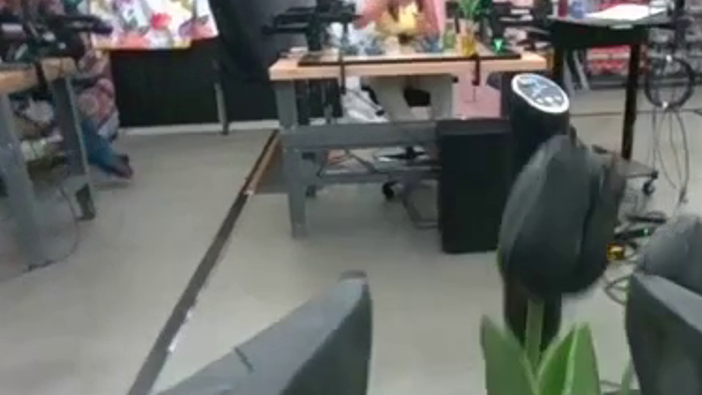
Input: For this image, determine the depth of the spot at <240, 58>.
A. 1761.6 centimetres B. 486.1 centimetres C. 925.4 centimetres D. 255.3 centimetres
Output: B. 486.1 centimetres
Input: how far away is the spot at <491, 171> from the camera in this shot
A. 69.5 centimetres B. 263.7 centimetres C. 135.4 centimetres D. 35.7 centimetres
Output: B. 263.7 centimetres
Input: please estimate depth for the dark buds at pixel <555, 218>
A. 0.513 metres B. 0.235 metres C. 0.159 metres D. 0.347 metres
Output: C. 0.159 metres
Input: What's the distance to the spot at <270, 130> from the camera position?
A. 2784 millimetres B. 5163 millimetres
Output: B. 5163 millimetres
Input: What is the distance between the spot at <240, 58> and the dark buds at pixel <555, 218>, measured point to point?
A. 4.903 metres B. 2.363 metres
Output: A. 4.903 metres
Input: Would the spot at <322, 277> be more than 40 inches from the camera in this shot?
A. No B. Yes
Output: B. Yes
